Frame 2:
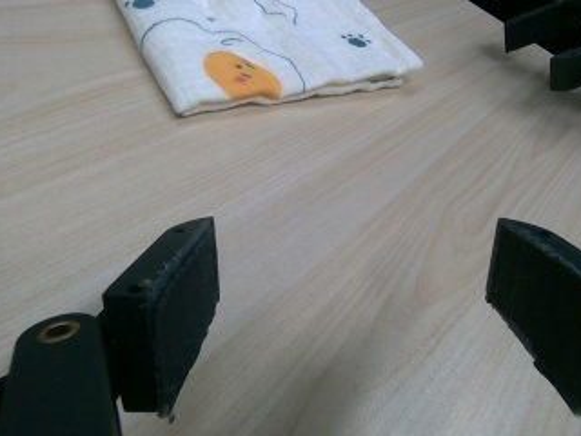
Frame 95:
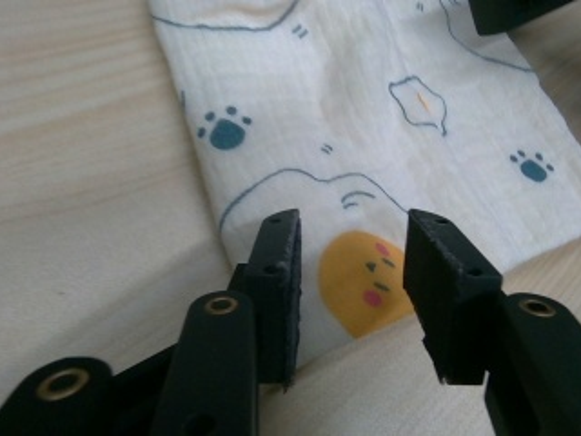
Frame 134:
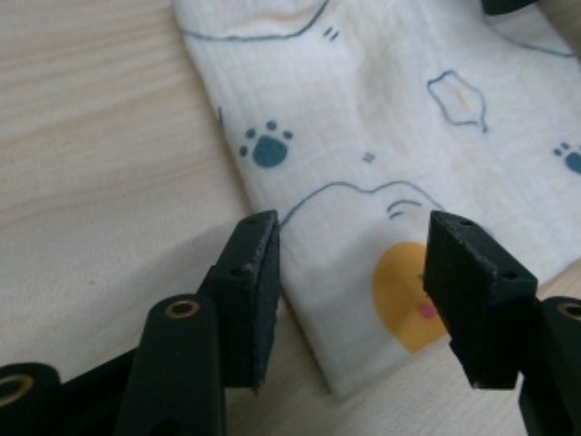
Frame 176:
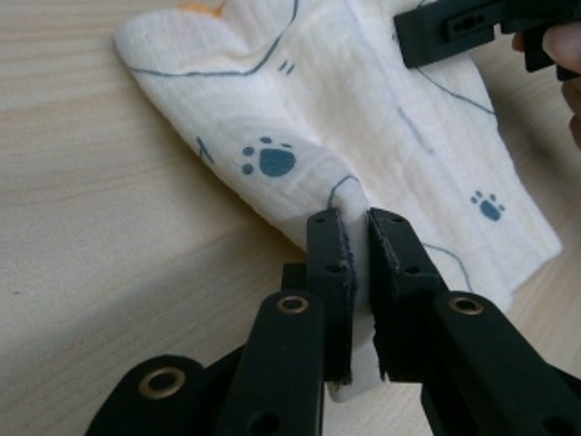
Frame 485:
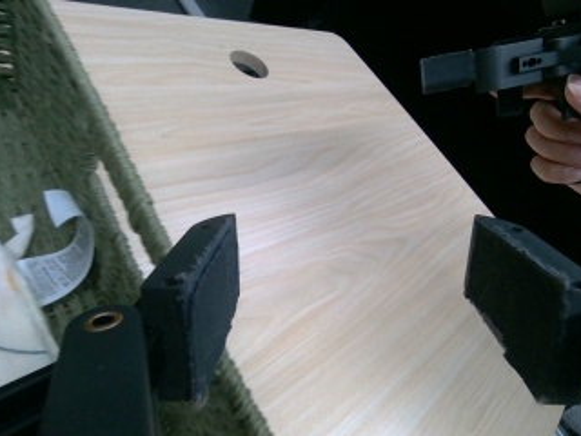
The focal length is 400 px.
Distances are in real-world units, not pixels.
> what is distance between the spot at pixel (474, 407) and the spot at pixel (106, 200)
0.338 m
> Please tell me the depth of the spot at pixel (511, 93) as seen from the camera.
0.270 m
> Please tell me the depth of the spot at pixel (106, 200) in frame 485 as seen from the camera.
0.213 m
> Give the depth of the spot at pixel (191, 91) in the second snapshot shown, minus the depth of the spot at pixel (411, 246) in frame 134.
0.027 m
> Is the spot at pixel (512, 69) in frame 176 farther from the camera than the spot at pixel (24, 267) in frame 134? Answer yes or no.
Yes
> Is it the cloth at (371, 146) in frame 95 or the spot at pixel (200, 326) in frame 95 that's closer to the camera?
The spot at pixel (200, 326) in frame 95
